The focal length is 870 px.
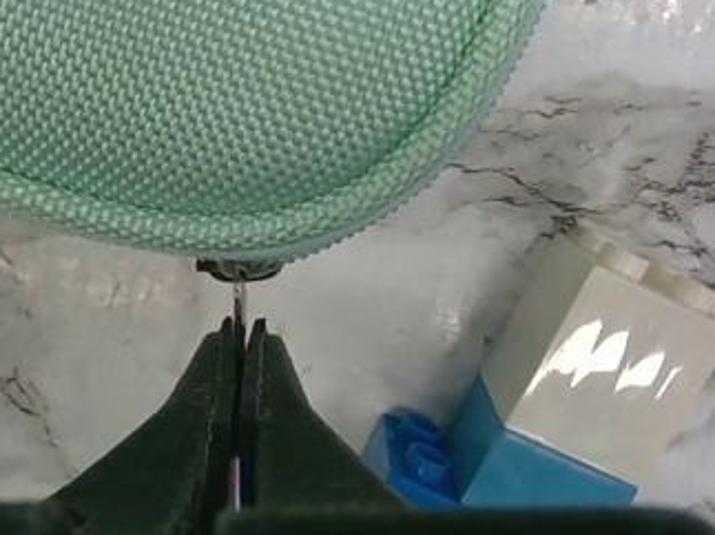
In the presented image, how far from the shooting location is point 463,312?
8.22 inches

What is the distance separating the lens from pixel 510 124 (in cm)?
19.8

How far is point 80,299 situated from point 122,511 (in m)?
0.139

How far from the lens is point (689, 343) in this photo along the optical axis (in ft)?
0.585

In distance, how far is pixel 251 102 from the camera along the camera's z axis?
0.102 metres

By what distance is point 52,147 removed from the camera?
0.102 m

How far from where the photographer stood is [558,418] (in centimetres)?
18.1

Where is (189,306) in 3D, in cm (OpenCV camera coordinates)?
(-4.1, 0.9, 20.7)

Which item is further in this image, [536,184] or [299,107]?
[536,184]

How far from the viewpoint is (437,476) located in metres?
0.190

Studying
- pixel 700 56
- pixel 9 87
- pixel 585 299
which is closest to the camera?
pixel 9 87

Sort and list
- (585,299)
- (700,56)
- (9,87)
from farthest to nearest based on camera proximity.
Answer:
(700,56)
(585,299)
(9,87)

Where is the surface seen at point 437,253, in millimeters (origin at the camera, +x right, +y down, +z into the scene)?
(18, -3, 205)

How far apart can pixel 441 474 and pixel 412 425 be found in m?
0.016

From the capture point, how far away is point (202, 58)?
0.100 m

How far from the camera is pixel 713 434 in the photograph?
0.218 meters

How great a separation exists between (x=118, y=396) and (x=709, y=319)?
5.31 inches

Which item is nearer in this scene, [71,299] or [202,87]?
[202,87]

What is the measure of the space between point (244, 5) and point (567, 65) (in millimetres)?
115

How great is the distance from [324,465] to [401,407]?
125mm

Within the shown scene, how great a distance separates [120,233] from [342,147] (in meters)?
0.030

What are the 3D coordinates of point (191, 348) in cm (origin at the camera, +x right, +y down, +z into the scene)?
(-4.1, 2.0, 21.0)
